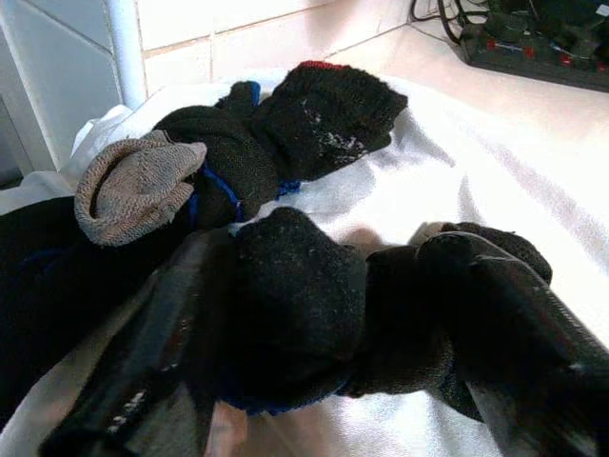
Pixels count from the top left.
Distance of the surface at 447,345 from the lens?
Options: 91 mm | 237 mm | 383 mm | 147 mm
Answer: 91 mm
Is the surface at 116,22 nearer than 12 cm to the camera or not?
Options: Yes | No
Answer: No
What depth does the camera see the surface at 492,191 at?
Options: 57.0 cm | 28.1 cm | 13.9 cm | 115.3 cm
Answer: 13.9 cm
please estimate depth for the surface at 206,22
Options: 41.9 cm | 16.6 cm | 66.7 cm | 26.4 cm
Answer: 26.4 cm
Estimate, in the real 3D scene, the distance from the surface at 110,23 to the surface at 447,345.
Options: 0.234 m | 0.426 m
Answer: 0.234 m
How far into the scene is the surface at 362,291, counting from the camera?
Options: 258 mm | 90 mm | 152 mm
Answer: 90 mm
